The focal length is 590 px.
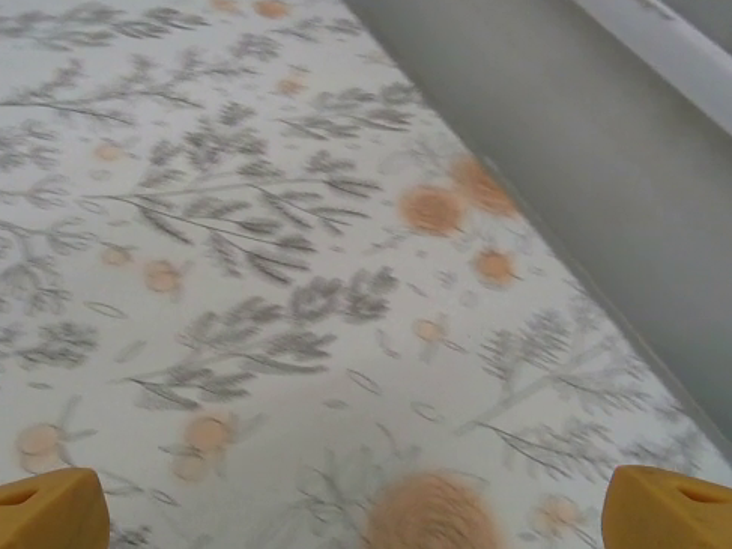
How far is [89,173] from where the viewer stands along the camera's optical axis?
233 mm

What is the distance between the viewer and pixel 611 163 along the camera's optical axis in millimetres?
334

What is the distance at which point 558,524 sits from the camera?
0.19 meters

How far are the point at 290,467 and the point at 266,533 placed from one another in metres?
0.02

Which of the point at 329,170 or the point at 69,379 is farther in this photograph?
the point at 329,170

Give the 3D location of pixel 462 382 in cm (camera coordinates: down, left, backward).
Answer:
(3.9, -3.5, -21.6)

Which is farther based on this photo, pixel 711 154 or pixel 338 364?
pixel 711 154

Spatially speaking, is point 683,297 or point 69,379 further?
point 683,297

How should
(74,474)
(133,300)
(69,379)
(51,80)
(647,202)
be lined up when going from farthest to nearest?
(647,202) → (51,80) → (133,300) → (69,379) → (74,474)

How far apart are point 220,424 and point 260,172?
11.6 centimetres

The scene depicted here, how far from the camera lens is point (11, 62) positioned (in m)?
0.26

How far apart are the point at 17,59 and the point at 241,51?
10.4 centimetres

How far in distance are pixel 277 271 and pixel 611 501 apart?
15.6 cm

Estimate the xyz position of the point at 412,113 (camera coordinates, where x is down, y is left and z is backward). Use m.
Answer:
(-0.083, -0.024, -0.308)

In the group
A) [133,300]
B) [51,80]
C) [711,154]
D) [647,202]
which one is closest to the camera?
[133,300]

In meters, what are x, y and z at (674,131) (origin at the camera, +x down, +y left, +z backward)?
(-0.074, -0.159, -0.308)

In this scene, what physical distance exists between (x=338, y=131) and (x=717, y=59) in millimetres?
188

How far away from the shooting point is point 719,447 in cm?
22.8

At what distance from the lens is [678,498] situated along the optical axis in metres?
0.08

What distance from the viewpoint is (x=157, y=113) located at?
0.861 feet

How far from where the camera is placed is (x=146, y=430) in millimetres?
178

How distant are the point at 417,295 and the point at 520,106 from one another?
0.20 metres

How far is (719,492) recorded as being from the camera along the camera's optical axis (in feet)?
0.27
